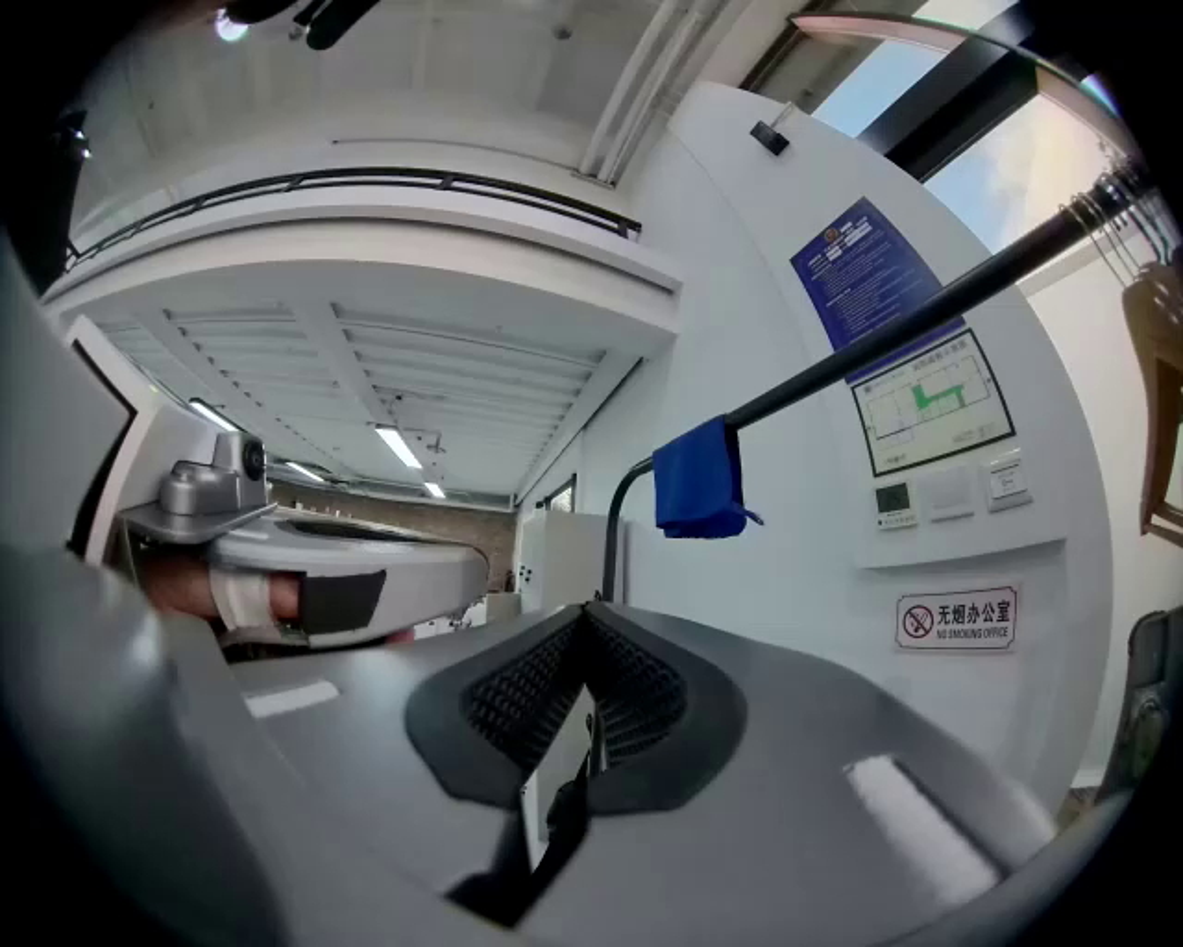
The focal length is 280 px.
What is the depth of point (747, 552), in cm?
74.5
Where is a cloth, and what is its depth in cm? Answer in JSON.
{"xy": [697, 479], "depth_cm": 34.0}
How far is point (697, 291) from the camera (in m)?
1.078
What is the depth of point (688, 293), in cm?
114.4
